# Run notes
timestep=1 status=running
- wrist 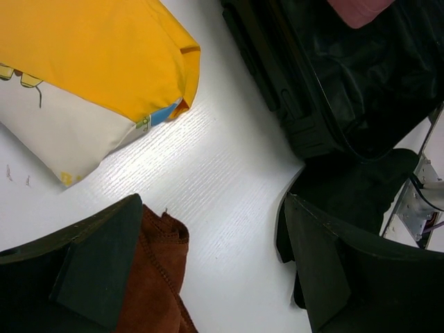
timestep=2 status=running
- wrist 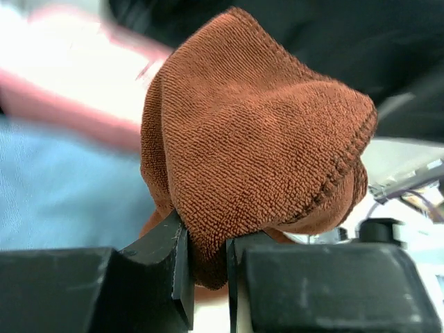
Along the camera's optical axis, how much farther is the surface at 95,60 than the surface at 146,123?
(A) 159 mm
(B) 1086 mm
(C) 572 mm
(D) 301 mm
(A) 159 mm

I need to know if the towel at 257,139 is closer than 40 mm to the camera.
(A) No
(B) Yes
(A) No

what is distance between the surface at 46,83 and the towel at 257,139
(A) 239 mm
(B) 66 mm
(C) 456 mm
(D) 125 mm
(A) 239 mm

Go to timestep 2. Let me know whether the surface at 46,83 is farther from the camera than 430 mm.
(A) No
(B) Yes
(A) No

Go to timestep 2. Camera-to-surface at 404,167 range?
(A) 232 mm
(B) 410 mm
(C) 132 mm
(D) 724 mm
(D) 724 mm

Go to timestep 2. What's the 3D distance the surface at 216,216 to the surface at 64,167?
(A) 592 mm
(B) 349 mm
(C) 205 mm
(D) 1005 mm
(C) 205 mm

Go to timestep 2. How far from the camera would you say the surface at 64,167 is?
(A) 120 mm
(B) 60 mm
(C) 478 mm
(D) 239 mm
(D) 239 mm

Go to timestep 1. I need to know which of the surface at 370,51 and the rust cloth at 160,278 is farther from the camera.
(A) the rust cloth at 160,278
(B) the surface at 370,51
(B) the surface at 370,51

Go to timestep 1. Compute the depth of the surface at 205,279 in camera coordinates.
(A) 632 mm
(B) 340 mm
(B) 340 mm

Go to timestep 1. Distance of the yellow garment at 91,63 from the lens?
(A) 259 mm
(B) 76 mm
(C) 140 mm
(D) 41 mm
(A) 259 mm

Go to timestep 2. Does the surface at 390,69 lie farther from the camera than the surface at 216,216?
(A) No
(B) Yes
(B) Yes

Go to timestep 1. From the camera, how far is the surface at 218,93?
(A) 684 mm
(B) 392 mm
(B) 392 mm

